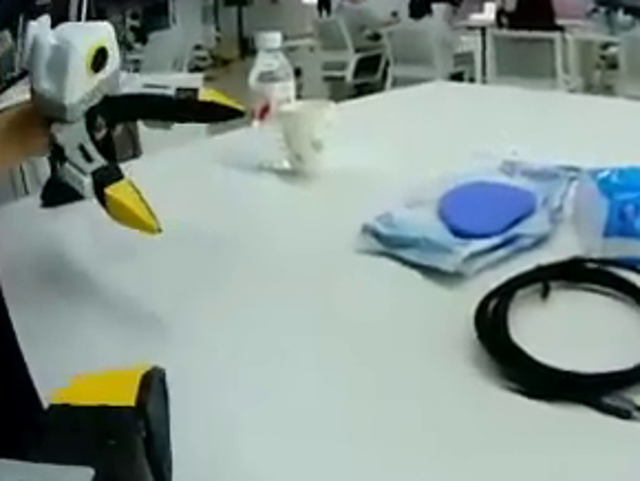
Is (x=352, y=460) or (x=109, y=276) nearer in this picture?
(x=352, y=460)

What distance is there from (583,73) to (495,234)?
2626 mm

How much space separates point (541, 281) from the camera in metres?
0.305

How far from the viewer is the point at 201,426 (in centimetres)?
24.0

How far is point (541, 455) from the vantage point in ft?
0.617

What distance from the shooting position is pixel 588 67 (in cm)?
230.7

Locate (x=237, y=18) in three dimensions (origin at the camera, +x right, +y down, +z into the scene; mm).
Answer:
(-1132, -2668, 5272)

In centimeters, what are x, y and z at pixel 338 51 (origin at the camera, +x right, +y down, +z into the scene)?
(12.5, -161.3, 379.1)

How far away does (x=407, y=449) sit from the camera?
0.694 feet

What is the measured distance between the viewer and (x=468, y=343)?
0.275m

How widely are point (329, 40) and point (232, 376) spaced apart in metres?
3.998

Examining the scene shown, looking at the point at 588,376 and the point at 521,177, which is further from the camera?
the point at 521,177

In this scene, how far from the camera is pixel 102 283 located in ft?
1.290

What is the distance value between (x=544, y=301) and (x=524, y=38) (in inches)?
105.10

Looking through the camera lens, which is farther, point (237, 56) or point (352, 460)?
point (237, 56)

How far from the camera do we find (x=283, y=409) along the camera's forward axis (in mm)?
247

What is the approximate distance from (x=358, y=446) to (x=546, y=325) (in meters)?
0.146

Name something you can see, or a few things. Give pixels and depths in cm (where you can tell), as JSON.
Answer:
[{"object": "white cup", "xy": [307, 135], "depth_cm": 56.5}, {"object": "water bottle", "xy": [270, 89]}]
